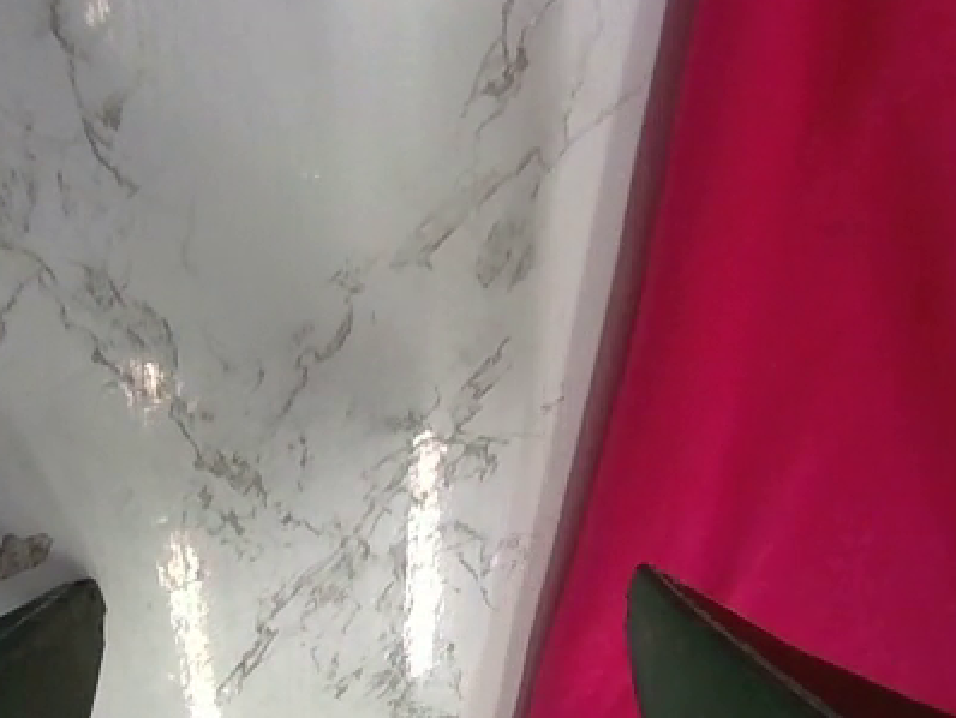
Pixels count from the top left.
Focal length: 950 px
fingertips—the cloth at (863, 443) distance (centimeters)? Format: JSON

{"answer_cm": 16.4}

